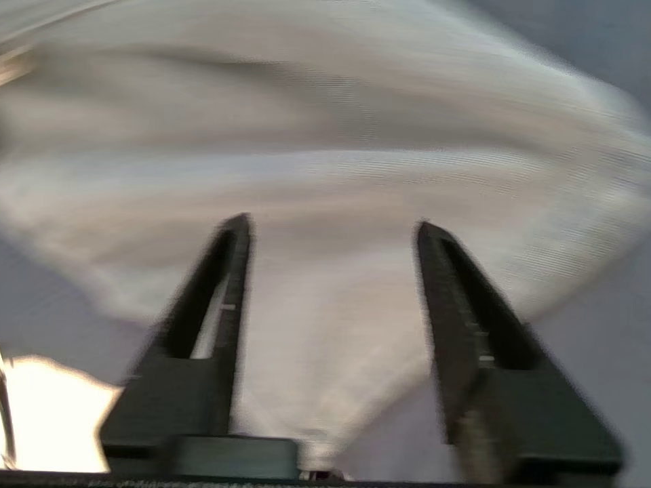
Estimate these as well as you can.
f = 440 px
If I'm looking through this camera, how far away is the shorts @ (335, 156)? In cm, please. 25.8
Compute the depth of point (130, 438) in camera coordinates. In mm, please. 60
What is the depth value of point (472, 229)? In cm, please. 24.8
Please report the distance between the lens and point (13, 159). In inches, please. 12.5
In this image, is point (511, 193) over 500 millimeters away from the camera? no
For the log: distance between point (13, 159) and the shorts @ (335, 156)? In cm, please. 25.4
